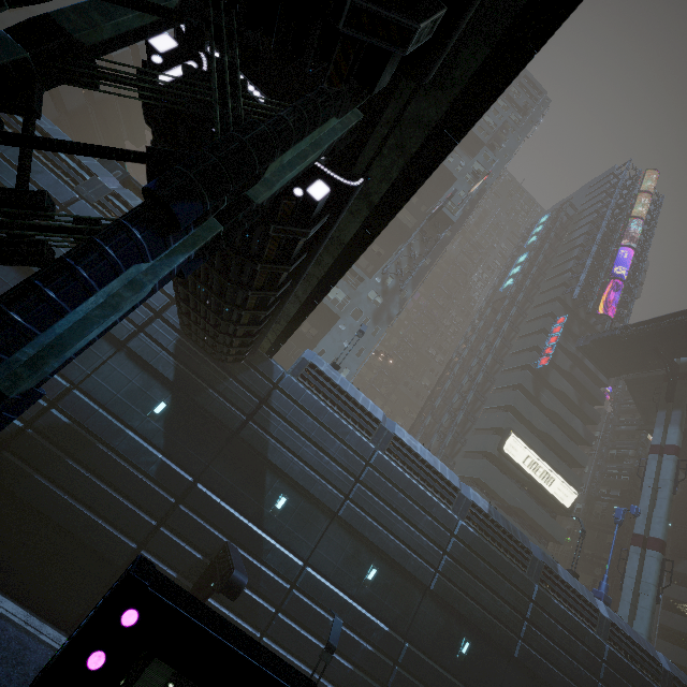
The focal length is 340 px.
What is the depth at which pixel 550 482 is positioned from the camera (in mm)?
35594

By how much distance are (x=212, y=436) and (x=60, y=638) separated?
7676 mm

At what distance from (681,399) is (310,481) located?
39.3 m

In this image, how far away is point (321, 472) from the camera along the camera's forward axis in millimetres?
16078

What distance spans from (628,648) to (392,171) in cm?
3071

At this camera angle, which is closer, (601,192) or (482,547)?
(482,547)

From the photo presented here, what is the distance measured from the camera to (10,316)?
90.7 inches

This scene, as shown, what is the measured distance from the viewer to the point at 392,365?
211 feet

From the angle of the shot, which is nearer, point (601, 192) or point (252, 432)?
point (252, 432)

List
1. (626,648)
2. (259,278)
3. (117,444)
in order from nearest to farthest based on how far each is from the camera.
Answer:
(259,278)
(117,444)
(626,648)

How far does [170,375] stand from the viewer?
48.4 ft

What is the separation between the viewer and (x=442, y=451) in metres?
37.0

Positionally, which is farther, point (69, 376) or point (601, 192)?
point (601, 192)

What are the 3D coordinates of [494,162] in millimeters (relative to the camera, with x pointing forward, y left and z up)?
(46562, -20444, 24518)

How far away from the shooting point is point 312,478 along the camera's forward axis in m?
15.9

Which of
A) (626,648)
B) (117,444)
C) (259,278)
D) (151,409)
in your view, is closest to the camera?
(259,278)

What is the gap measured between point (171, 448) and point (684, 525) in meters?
59.5

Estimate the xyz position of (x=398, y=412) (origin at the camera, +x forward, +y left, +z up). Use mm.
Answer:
(62719, -10094, -12642)

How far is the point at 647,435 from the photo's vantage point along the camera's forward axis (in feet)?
144

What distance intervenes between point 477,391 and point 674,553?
30.9 m

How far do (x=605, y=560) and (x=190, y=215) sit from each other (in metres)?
54.8

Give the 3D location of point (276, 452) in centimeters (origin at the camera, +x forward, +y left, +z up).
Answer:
(1556, 304, -494)

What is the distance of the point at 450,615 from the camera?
55.3 feet
